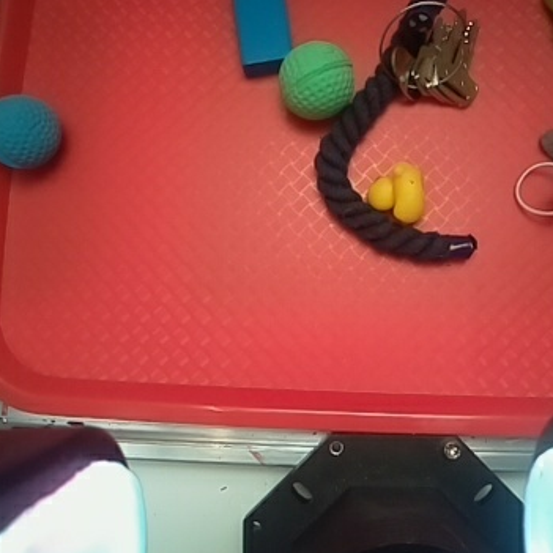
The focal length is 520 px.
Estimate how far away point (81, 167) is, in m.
0.302
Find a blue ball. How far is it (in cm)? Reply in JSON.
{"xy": [22, 133], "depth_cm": 27.9}
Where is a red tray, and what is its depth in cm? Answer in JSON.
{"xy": [309, 344], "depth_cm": 29.1}
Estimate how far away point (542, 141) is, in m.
0.294
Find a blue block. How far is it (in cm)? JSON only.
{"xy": [260, 19], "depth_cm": 29.8}
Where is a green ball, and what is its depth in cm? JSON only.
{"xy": [315, 81], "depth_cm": 27.8}
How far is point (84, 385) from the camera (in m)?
0.289
